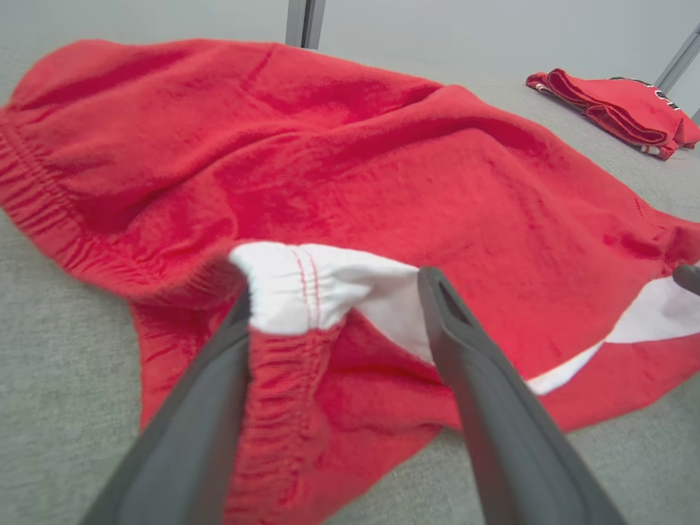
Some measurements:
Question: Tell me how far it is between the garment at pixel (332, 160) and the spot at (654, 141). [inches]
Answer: It comes to 15.5in.

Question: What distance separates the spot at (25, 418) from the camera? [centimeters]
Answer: That's 11.1cm.

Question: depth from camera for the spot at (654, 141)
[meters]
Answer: Maybe 0.355m.

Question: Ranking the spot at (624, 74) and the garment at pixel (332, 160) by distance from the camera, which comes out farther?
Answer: The more distant is the spot at (624, 74).

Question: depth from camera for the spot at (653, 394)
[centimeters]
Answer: 17.1cm, roughly.

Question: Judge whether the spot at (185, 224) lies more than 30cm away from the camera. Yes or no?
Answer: no

